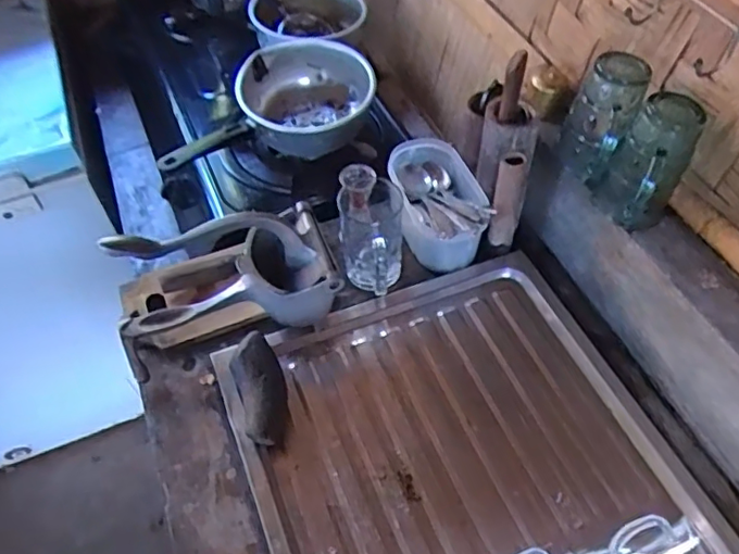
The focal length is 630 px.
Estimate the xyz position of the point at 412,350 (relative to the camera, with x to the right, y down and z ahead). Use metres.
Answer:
(0.050, 0.085, 0.727)

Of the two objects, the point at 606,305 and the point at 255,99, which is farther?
the point at 255,99

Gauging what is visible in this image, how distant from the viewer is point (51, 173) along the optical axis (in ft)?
3.33

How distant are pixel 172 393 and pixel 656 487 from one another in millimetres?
511

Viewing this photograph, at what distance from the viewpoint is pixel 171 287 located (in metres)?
0.74

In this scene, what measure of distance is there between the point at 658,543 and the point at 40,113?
1.05m

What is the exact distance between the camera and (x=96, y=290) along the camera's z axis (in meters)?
1.21

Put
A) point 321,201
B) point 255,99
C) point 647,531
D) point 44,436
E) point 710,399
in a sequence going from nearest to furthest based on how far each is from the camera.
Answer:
point 647,531 < point 710,399 < point 321,201 < point 255,99 < point 44,436

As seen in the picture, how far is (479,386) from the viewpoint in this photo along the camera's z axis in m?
0.70

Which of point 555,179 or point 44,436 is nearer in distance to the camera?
point 555,179

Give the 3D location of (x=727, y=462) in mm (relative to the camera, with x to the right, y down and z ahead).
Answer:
(356, 184, 624)

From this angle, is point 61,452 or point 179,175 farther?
point 61,452

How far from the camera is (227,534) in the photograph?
1.935 feet

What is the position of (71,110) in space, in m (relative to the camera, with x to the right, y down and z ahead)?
(-0.507, -0.283, 1.065)

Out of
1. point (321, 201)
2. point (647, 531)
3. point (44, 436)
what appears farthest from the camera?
point (44, 436)

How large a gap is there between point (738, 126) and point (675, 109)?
65 mm

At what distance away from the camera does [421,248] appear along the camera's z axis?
0.78 meters

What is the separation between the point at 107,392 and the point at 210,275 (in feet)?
2.89

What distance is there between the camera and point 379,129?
0.98 meters

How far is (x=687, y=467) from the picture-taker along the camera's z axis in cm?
64.2

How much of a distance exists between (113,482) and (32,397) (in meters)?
0.30

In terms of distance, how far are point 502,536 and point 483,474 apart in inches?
2.44

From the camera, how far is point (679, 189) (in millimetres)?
673
